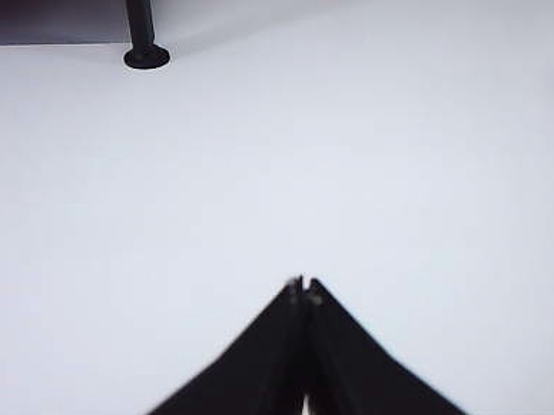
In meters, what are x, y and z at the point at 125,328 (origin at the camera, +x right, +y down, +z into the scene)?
(-0.058, 0.046, 0.256)

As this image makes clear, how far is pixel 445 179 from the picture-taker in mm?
324

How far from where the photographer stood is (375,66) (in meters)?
0.42

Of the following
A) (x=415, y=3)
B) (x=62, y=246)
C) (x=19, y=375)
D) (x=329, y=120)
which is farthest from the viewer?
(x=415, y=3)

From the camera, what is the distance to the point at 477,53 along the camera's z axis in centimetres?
42.7

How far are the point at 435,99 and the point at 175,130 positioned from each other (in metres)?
0.15

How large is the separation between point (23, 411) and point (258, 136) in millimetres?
181

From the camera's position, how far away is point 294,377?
0.11m

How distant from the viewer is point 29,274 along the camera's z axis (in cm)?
28.0

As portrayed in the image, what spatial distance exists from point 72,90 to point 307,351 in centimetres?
32.7

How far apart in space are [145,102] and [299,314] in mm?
295

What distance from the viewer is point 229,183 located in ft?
1.06

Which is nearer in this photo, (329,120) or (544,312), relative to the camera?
(544,312)

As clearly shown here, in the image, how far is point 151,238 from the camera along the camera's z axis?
29.5 cm

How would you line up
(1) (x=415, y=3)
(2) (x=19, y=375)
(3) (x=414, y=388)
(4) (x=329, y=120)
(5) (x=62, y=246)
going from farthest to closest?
(1) (x=415, y=3)
(4) (x=329, y=120)
(5) (x=62, y=246)
(2) (x=19, y=375)
(3) (x=414, y=388)

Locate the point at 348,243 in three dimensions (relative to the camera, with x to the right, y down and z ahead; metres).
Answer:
(0.032, 0.016, 0.290)

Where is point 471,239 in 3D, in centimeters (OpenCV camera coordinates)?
(8.8, 1.4, 29.0)

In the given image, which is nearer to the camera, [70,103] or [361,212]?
[361,212]

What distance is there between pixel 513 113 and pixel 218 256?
198mm

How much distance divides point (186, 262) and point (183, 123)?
110 millimetres

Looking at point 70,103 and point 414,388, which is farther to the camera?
point 70,103

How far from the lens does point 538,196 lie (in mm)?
312

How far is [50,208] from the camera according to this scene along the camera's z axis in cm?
31.2
